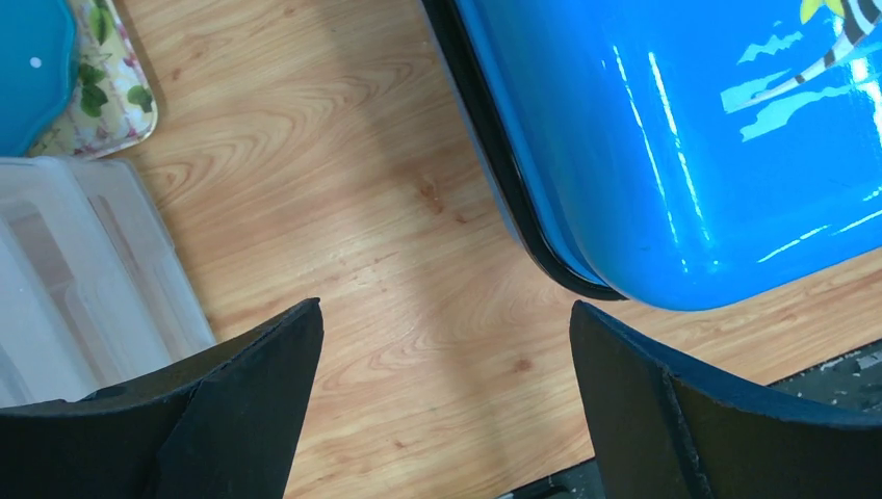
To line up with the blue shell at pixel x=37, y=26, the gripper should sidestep left.
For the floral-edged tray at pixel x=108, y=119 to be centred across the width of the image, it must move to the right.
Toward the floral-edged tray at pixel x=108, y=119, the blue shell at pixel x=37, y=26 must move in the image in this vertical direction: down.
